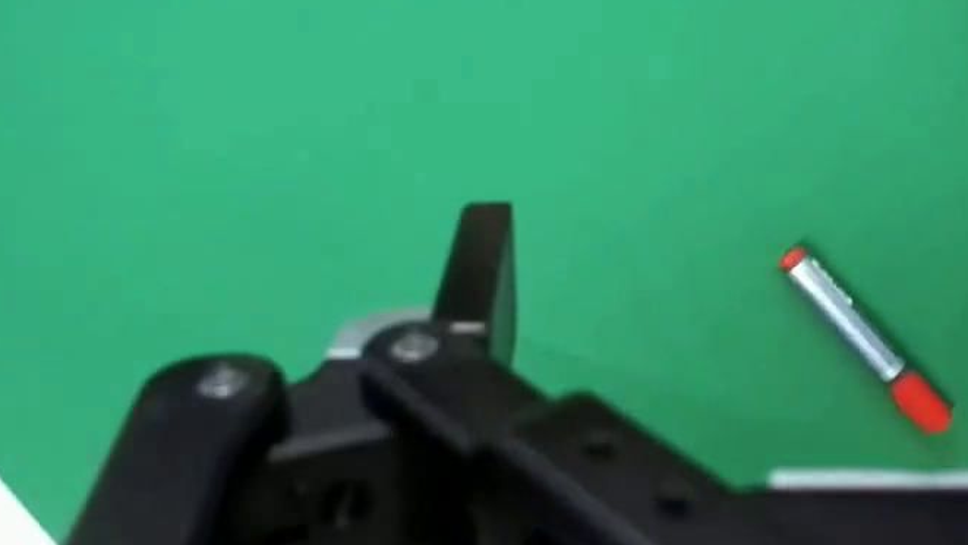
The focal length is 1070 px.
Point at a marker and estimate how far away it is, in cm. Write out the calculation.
Location: (917, 402)
Edge pixels: (785, 254), (944, 428)
Span in pixels = sqrt((944 - 785)^2 + (428 - 254)^2) = 236 px
Physical span ≈ 13.0 cm
Depth = focal length * physical span / span in pixels = 1070 * 13.0 / 236 = 58.9 cm
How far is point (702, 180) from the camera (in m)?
0.629
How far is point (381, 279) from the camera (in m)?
0.681
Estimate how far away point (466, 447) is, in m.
0.096
